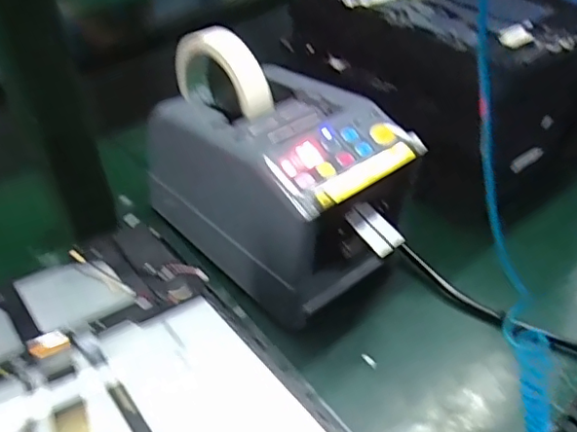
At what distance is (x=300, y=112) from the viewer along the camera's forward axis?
40.0cm

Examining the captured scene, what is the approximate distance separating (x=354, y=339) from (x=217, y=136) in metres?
0.169

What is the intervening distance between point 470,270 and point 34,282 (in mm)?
369

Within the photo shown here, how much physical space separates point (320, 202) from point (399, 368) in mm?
137

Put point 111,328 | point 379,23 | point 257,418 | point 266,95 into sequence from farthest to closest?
1. point 379,23
2. point 266,95
3. point 111,328
4. point 257,418

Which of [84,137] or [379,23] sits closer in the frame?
[84,137]

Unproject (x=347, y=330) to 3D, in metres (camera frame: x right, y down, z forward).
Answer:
(0.042, 0.082, 0.398)

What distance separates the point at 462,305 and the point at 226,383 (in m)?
0.244

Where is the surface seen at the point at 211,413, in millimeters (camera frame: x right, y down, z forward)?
(-30, 77, 216)

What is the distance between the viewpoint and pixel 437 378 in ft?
1.231

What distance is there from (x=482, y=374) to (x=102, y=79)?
123.8 cm

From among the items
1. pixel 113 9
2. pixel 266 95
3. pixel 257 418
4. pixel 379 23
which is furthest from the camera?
pixel 113 9

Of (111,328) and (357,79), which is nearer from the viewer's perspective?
(111,328)

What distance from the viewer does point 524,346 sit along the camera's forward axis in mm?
391

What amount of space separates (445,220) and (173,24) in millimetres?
1065

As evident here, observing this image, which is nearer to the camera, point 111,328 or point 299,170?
point 111,328

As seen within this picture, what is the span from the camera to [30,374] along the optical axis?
224 millimetres

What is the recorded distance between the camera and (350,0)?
49.1cm

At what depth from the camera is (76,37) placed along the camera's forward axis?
50.88 inches

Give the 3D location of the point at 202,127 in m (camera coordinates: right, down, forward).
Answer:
(-0.058, -0.060, 0.378)

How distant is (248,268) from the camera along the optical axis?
400 millimetres

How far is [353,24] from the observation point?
0.493m

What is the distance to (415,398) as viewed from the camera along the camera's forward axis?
362 millimetres
